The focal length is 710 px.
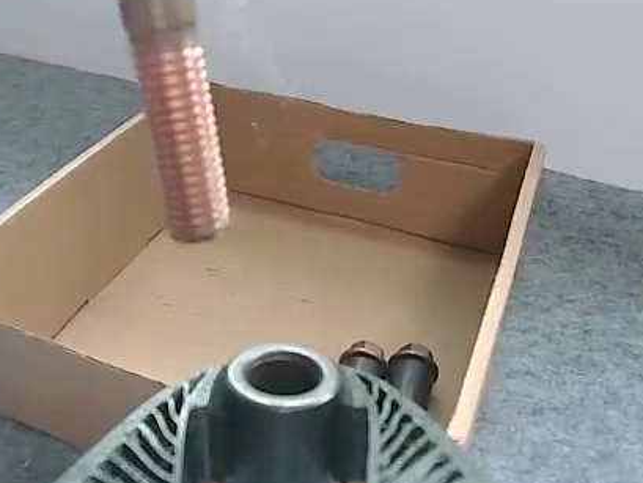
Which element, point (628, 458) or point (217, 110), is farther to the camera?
point (217, 110)

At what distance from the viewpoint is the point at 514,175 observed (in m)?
0.345

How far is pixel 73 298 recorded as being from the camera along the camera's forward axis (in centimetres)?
32.9

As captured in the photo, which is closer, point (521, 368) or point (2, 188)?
point (521, 368)

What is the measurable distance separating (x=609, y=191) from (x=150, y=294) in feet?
0.899

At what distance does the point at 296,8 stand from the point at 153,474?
15.86 inches

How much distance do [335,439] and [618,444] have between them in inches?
8.04

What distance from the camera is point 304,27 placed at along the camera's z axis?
18.15 inches

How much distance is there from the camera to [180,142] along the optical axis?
0.095m

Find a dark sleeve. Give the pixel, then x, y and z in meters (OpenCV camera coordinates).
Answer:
[275,460], at (-0.007, 0.033, 0.107)

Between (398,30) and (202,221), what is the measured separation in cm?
36.5

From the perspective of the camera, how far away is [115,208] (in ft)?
1.127

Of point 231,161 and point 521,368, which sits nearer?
point 521,368

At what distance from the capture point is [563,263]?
0.369 m

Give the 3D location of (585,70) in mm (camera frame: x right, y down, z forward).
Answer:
(149, -97, 401)

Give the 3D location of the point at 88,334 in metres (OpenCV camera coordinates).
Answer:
(-0.104, 0.041, 0.323)

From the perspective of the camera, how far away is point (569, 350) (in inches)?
12.49

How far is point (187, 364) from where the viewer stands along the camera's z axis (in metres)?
0.308
